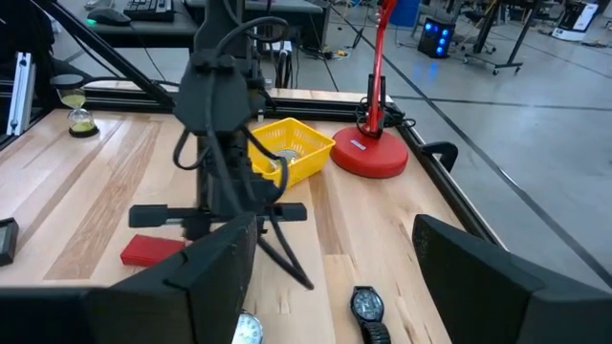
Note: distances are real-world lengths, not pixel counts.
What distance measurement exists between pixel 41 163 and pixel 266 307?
43.2 centimetres

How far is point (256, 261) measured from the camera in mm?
383

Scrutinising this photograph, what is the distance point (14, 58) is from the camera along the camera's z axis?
0.562 metres

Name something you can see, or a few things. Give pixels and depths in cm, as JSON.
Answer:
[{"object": "hourglass", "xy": [81, 118], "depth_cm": 54.7}]

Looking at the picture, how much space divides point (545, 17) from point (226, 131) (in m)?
7.269

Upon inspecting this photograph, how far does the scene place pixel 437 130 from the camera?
8.766 feet

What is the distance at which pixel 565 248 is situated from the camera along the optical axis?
1.690 meters

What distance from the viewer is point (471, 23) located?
5.219 meters

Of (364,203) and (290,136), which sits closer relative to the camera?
(364,203)

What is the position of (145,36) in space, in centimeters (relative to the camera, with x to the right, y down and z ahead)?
(-48.6, -41.2, 93.4)

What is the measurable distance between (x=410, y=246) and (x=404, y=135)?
1.017ft

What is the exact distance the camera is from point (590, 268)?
1.592 meters

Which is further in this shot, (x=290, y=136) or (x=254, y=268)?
(x=290, y=136)

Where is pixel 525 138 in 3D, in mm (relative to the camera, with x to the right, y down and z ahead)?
(1939, -310, 2733)

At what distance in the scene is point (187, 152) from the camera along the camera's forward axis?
55.2 centimetres

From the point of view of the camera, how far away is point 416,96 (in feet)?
10.747

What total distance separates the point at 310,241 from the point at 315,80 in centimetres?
297.0

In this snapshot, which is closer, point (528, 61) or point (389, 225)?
point (389, 225)
